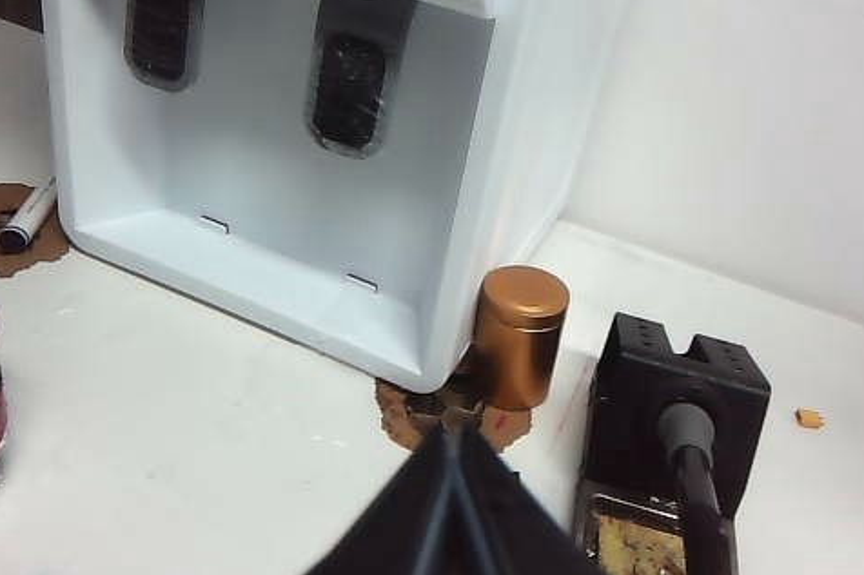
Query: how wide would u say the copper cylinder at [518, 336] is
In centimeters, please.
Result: 4.4
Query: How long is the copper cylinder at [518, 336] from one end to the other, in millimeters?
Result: 77
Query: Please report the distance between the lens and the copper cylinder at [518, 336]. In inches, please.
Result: 16.5
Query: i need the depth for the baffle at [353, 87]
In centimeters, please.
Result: 37.0
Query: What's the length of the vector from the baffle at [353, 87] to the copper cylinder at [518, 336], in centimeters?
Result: 15.0
